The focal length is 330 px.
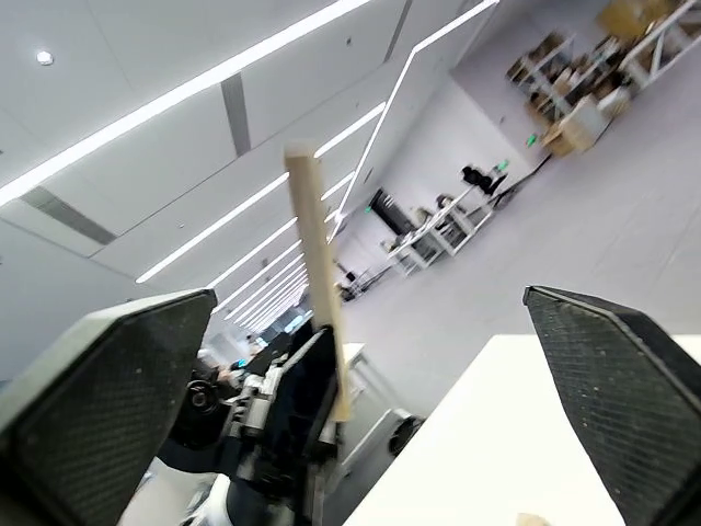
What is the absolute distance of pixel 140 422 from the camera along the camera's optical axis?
66 mm

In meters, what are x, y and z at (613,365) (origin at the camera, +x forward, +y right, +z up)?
(0.064, 0.048, -0.017)

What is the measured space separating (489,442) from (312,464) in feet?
1.552

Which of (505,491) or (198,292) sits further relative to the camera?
(505,491)

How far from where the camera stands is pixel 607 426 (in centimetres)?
6.8

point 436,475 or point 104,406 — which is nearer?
point 104,406

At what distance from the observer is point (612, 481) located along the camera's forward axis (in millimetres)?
67

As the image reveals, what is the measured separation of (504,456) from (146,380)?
0.589 m

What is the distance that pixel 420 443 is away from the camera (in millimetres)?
725

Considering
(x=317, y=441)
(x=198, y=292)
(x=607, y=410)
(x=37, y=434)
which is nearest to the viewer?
(x=37, y=434)

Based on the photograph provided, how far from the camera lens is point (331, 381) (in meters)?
0.206

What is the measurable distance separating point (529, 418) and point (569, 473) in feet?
0.429

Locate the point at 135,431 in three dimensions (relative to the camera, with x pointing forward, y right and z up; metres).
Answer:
(0.064, -0.044, -0.029)

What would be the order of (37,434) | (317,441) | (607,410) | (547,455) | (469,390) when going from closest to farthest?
(37,434), (607,410), (317,441), (547,455), (469,390)

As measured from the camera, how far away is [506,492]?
0.469m

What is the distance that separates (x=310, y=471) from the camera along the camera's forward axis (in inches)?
8.06

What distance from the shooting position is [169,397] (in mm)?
74

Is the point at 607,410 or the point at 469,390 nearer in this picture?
the point at 607,410

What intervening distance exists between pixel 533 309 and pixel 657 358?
41 mm

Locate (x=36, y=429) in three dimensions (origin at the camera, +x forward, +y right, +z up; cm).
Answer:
(4.2, -4.2, -1.9)

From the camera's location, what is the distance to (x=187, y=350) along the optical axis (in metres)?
0.083

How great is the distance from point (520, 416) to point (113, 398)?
633 mm
